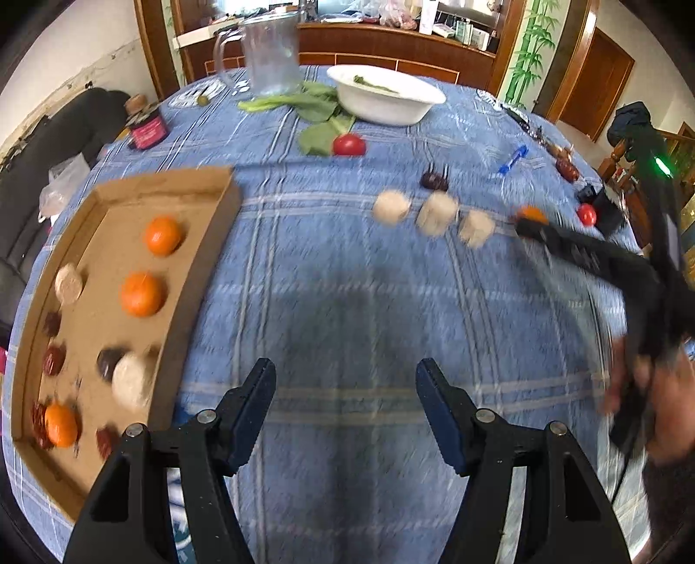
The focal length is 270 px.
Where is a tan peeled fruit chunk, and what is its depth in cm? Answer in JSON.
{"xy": [440, 208], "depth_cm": 18.1}
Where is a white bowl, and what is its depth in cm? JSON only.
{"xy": [372, 104], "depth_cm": 24.9}
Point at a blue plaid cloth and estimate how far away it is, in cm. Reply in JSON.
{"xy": [317, 288], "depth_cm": 17.7}
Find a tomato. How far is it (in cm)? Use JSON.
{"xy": [348, 143], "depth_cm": 22.6}
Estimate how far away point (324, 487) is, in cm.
12.0
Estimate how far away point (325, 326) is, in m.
0.165
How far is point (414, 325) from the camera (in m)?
0.169
